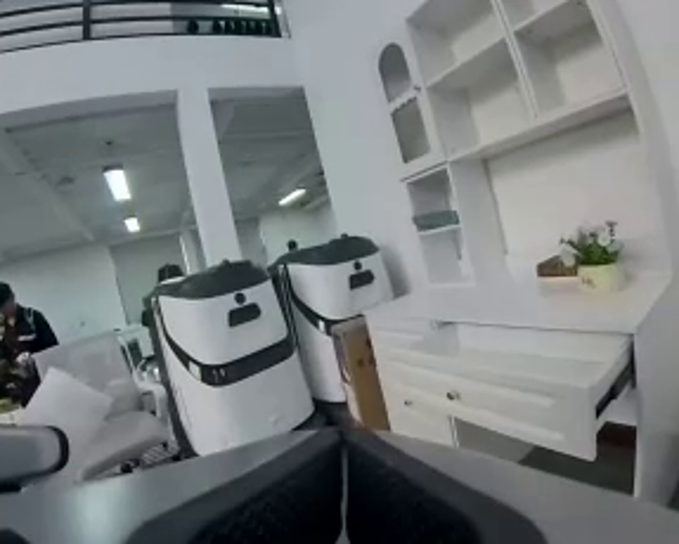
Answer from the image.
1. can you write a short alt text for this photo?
a robot's view of a bright room with white furniture, an open drawer and two big white and dark machines.
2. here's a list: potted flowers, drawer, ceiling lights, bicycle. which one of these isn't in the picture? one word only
bicycle
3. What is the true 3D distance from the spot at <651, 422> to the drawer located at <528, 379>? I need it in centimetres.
40.8 centimeters
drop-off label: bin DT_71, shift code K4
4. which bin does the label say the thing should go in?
it should go in bin DT_71.
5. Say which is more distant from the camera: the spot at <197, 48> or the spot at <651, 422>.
the spot at <197, 48>
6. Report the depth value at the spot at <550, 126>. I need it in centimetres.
101.0 centimeters
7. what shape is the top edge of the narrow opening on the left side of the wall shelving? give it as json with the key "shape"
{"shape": "arched"}
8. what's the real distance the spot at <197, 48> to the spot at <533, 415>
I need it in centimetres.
294.0 centimeters
